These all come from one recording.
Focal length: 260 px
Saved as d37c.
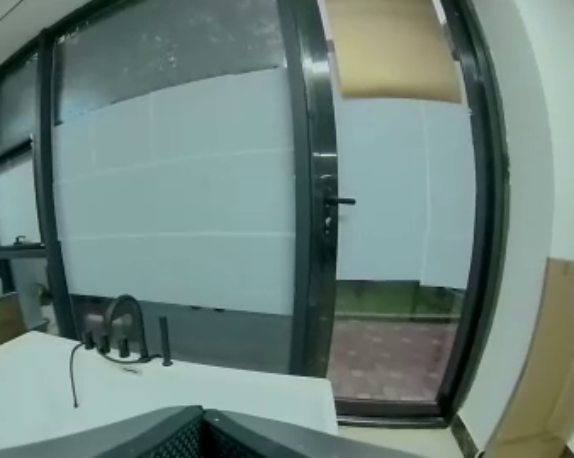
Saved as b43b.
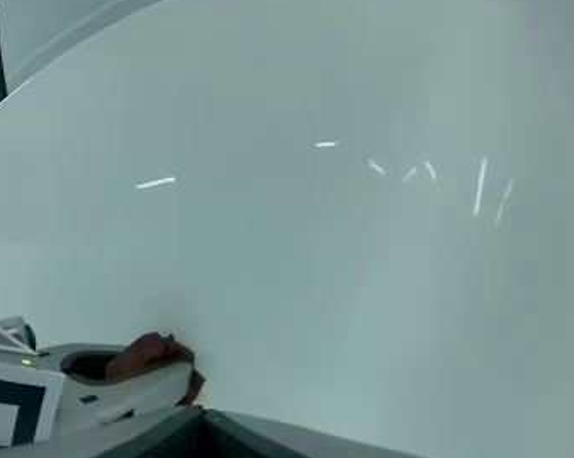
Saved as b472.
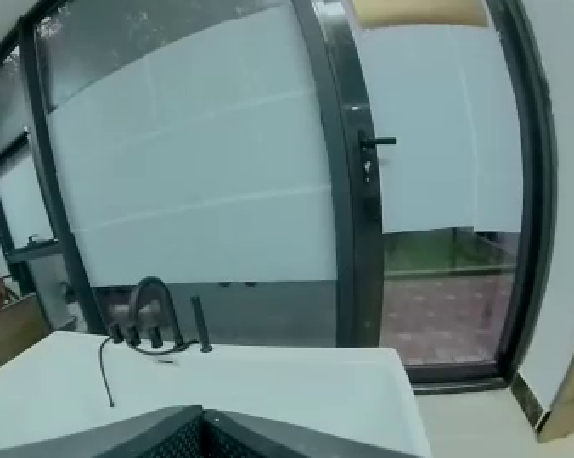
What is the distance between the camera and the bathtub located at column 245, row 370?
69.1 cm
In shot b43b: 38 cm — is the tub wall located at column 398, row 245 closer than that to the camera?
Yep
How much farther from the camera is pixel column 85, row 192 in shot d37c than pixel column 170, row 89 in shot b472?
19.1 cm
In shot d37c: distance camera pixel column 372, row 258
118.9 cm
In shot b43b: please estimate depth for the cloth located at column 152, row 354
15.3 cm
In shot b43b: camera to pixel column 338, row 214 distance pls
17.8 cm
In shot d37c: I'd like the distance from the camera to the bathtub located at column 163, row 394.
72.6 cm
